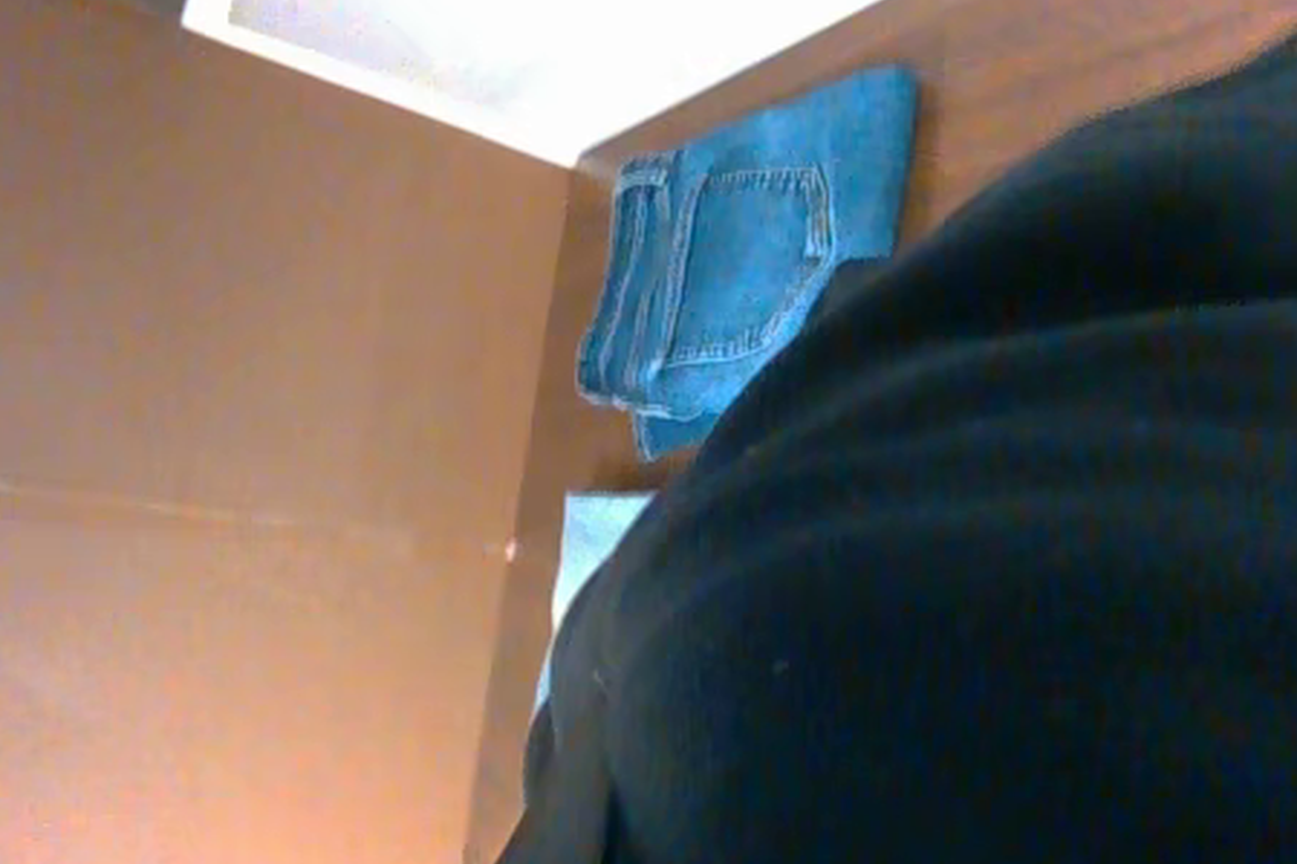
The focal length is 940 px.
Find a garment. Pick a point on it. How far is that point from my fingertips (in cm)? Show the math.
Where the fingertips would meet: pixel (656, 733), depth ~ 9.5 cm
Garment: pixel (766, 203), depth ~ 62.5 cm
Ahead = object depth - fingertip depth = 62.5 - 9.5 = 53.0 cm
Right of the fingertips ~ 7.2 cm
Down from the fingertips ~ -15.8 cm
Total distance = sqrt(ahead**2 + right**2 + down**2) = sqrt(53.0**2 + 7.2**2 + (-15.8)**2) = 55.8 cm
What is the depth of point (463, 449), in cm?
93.4
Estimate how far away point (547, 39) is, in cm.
78.4
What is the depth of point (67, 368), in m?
0.755
